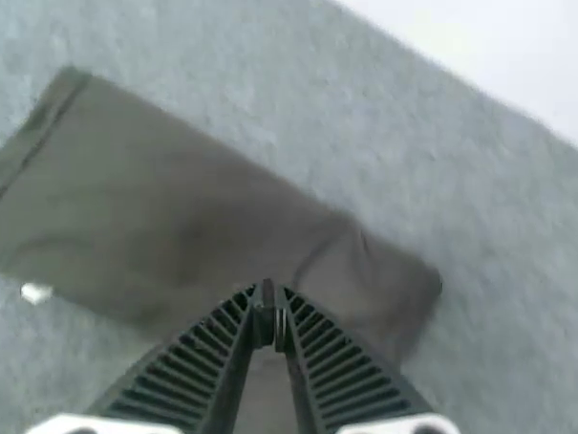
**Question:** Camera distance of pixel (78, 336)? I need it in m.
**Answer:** Pixel (78, 336) has a depth from the camera of 0.306 m.

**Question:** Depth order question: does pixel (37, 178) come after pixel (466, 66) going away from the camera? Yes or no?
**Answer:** no

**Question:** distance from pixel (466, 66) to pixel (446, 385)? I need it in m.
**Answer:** From pixel (466, 66) to pixel (446, 385) it is 0.290 m.

